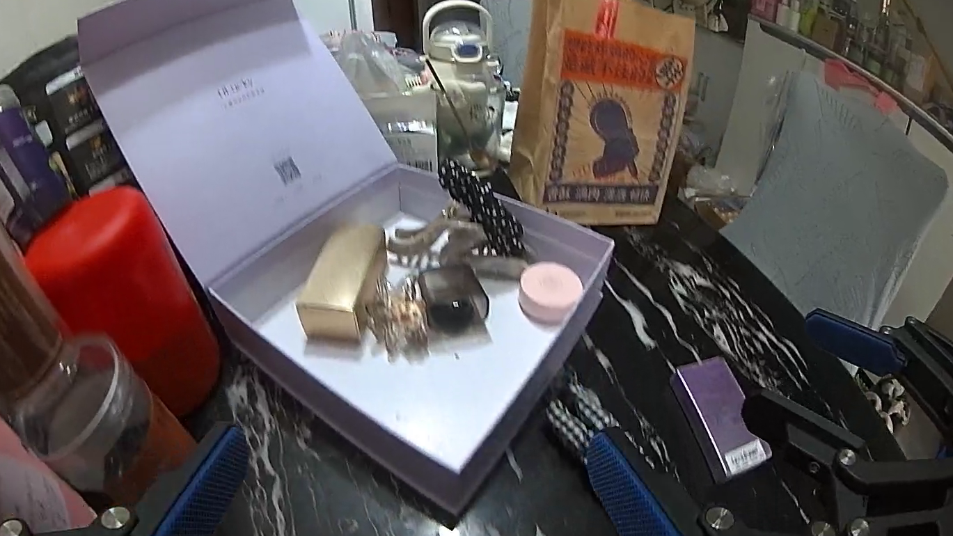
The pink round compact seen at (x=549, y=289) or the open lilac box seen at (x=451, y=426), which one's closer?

In the comparison between the open lilac box seen at (x=451, y=426) and the pink round compact seen at (x=549, y=289), the closer to the camera is the open lilac box.

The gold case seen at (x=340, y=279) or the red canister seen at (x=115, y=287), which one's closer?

In the comparison between the red canister seen at (x=115, y=287) and the gold case seen at (x=340, y=279), the closer to the camera is the red canister.

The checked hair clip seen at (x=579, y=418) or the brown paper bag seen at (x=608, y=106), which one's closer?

In the comparison between the brown paper bag seen at (x=608, y=106) and the checked hair clip seen at (x=579, y=418), the closer to the camera is the checked hair clip.

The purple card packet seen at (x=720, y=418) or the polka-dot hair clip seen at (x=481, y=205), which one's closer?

In the comparison between the polka-dot hair clip seen at (x=481, y=205) and the purple card packet seen at (x=720, y=418), the closer to the camera is the purple card packet.

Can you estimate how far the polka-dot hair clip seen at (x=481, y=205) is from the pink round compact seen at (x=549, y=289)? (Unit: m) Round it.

The real-world distance between the pink round compact seen at (x=549, y=289) and the polka-dot hair clip seen at (x=481, y=205) is approximately 0.08 m.

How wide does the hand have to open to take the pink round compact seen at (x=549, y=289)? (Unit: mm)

The width of the pink round compact seen at (x=549, y=289) is 50 mm.

